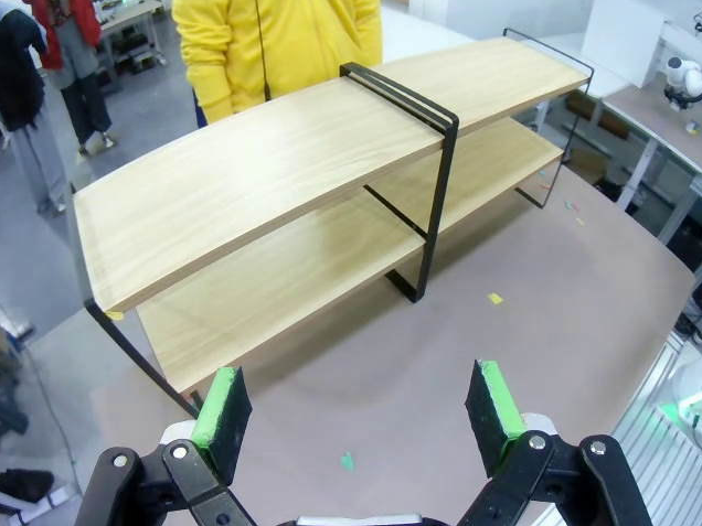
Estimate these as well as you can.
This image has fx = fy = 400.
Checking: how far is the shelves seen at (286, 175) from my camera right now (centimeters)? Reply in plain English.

In this image, the depth of the shelves seen at (286, 175) is roughly 39.7cm.

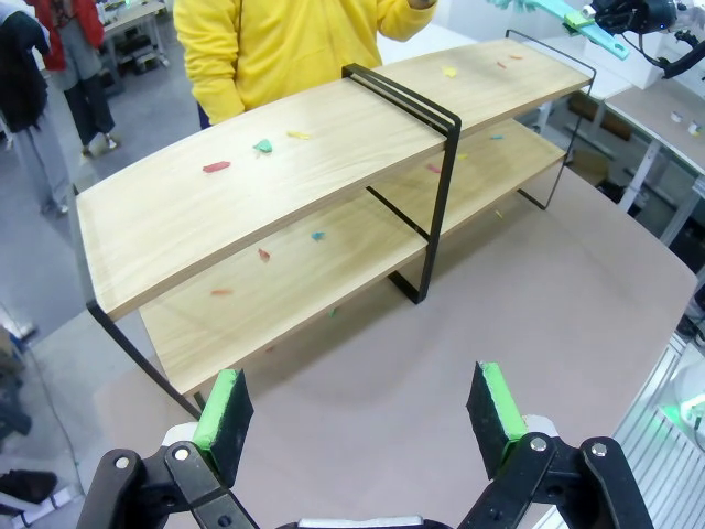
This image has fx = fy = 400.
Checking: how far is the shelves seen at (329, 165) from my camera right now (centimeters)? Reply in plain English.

In this image, the depth of the shelves seen at (329, 165) is roughly 40.4cm.

